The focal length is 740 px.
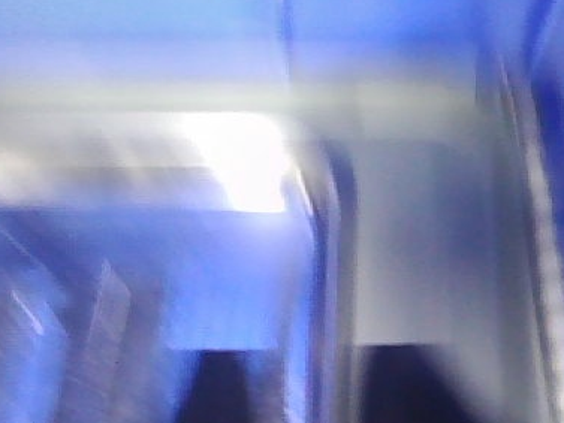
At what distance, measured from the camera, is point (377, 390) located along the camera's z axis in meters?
0.100

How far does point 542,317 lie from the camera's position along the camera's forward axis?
25.2 centimetres

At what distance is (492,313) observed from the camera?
263mm

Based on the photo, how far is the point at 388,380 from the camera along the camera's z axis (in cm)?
10.1

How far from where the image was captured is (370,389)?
0.338 ft

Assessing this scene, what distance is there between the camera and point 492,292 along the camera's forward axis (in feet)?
0.872
